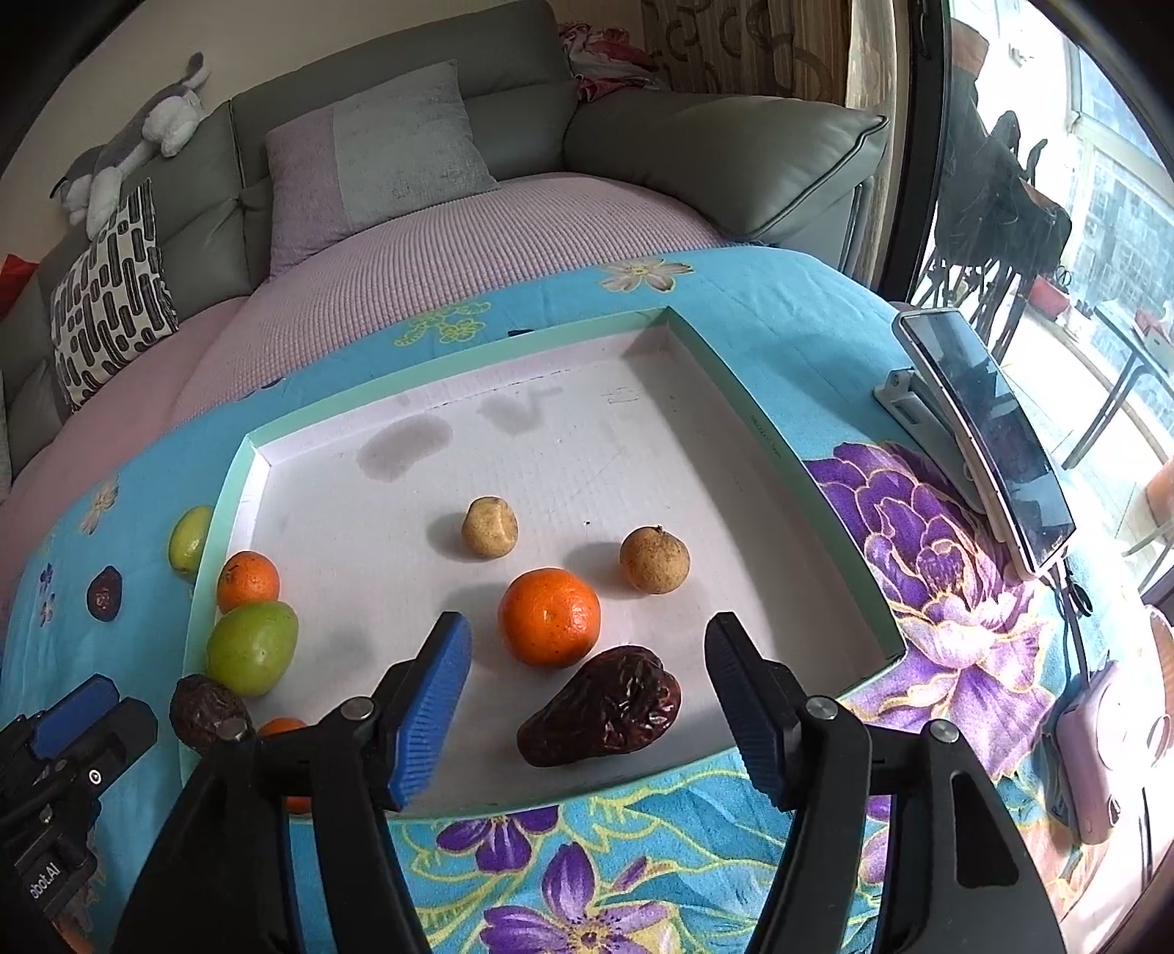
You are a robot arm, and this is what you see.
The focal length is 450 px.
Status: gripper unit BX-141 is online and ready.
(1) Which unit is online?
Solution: BX-141
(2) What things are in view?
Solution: Fruit, shallow box, phone, sofa, cushions, plush toy, gripper.
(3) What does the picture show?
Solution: A black gripper with blue pads reaches over a shallow white box of fruit on a flowery blue cloth, with a grey sofa behind.
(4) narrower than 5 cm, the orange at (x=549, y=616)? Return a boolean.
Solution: True
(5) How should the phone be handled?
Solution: Gently, by its edges, without pressing the screen.
